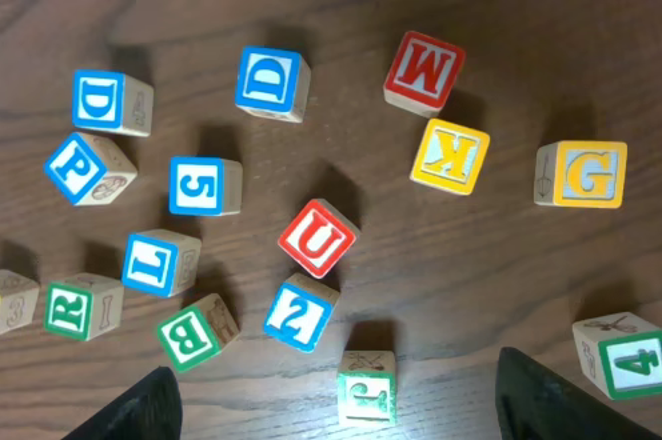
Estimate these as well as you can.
If the cube near (623, 346) must leave the photo by the nearest side, which way does it travel, left or right?
=> right
If you swept your gaze across the photo from one side edge to the other, which edge, left or right, should you start from to reach the cube near (623, 346) as early as possible?
=> right
